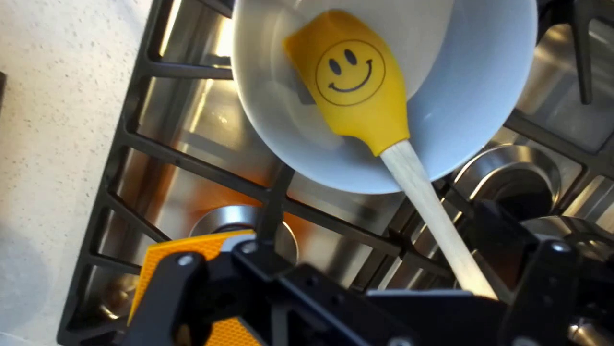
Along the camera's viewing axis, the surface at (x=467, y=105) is 9.4 in out.
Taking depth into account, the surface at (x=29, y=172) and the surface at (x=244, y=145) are 8.4 in apart.
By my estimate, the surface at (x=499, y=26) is 8.5 in from the camera.
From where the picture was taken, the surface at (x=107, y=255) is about 13.4 in away.
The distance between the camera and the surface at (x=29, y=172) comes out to 13.7 in.
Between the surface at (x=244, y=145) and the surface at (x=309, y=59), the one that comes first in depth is the surface at (x=309, y=59).
